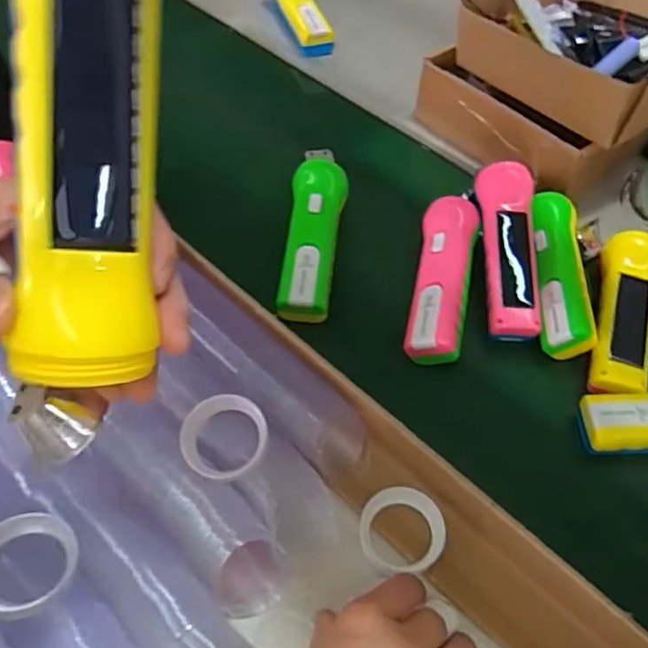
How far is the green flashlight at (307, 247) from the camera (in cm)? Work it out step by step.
Edges: (324, 149), (301, 323)
Physical size ≈ 15.5 cm
Size in the image = sqrt((324 - 301)^2 + (323 - 149)^2) = 176 px
Focal length ≈ 590 px
Distance = focal length * physical size / size in the image = 590 * 15.5 / 176 = 52.0 cm
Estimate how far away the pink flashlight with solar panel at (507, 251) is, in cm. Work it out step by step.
Edges: (503, 161), (510, 341)
Physical size ≈ 15.6 cm
Size in the image = sqrt((510 - 503)^2 + (341 - 161)^2) = 180 px
Distance = focal length * physical size / size in the image = 590 * 15.6 / 180 = 51.1 cm
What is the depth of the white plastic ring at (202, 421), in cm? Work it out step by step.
Edges: (179, 438), (268, 438)
Physical size ≈ 5.9 cm
Size in the image = 268 - 179 = 89 px
Distance = focal length * physical size / size in the image = 590 * 5.9 / 89 = 39.1 cm
